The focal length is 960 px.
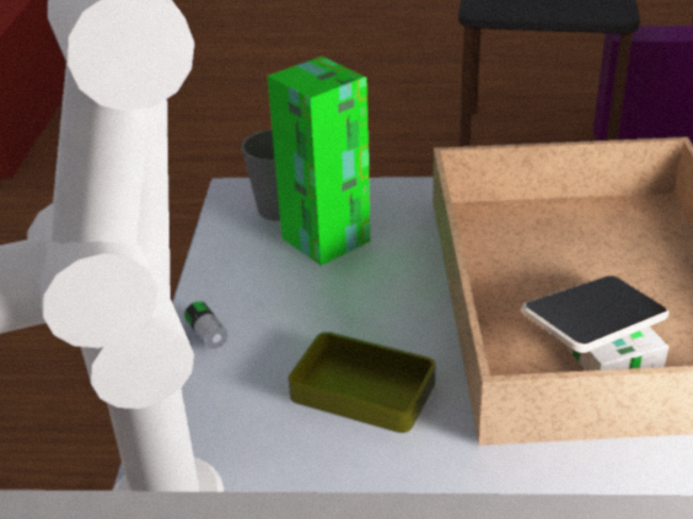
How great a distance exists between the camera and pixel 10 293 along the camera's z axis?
572 millimetres

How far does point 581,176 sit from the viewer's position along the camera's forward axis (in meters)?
1.14

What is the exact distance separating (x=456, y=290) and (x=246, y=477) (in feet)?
0.93

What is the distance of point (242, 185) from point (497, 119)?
1.79 m

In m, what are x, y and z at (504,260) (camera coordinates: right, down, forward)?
(0.174, 0.001, 1.055)

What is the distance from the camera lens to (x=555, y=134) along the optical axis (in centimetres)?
278.6

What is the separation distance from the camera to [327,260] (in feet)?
3.50

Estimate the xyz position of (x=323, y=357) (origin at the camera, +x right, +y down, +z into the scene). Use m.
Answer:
(-0.022, 0.095, 0.936)

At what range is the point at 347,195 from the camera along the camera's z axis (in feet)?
3.41

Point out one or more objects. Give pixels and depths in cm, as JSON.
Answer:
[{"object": "battery", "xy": [205, 324], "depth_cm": 94.9}, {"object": "phone", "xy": [594, 313], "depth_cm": 89.1}]

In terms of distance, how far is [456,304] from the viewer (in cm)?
96.1

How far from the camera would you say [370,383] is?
0.90 meters

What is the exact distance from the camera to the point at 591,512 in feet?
1.61

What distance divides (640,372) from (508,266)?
272 mm

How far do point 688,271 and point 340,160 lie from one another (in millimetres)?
393
